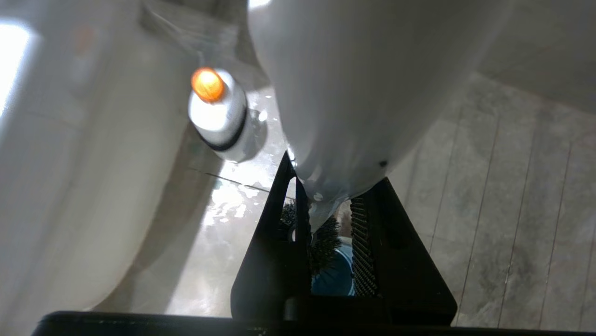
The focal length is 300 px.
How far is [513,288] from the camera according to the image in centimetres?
57.5

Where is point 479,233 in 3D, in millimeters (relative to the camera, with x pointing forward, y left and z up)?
(579, -351, -131)

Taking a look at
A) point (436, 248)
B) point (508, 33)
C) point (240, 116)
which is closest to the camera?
point (240, 116)

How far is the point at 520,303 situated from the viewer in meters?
0.573

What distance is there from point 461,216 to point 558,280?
0.781 ft

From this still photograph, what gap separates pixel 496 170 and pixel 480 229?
12.3cm

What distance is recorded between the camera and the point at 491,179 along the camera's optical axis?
594mm

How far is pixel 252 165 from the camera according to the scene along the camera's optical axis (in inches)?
23.14

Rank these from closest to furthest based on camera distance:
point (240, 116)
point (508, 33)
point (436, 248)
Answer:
point (240, 116), point (508, 33), point (436, 248)

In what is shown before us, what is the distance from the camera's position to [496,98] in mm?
623

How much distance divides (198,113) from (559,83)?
0.673 metres

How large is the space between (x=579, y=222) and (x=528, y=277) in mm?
162

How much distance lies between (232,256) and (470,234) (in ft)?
1.499

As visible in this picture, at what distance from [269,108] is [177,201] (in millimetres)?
251

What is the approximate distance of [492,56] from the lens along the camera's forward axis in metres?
0.561

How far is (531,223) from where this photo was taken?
0.594 m

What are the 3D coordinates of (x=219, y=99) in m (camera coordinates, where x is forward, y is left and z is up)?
(0.323, 0.083, 0.070)

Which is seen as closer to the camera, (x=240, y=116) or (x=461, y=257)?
(x=240, y=116)

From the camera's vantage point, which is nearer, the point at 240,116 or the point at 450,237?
the point at 240,116

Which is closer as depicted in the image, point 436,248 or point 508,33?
point 508,33

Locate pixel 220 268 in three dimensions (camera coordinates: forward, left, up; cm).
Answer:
(56.0, 14.4, -19.0)

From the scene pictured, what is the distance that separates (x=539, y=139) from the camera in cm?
62.2

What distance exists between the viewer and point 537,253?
23.18 inches
